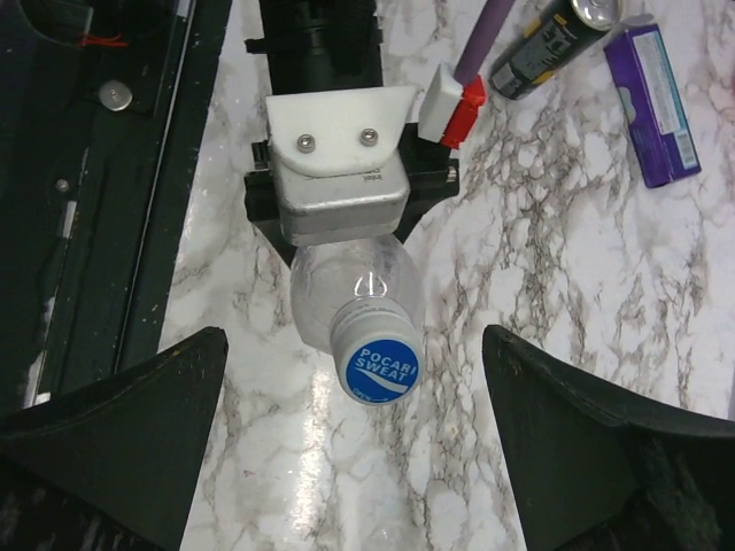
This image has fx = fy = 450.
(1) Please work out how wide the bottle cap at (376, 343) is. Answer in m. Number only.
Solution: 0.029
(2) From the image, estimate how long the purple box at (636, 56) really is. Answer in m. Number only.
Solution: 0.188
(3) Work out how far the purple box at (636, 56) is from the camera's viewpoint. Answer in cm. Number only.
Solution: 52.8
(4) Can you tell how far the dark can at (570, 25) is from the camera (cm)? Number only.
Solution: 39.8
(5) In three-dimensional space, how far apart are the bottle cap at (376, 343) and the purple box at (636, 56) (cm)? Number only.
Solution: 57.1
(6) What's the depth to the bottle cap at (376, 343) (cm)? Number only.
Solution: 14.4
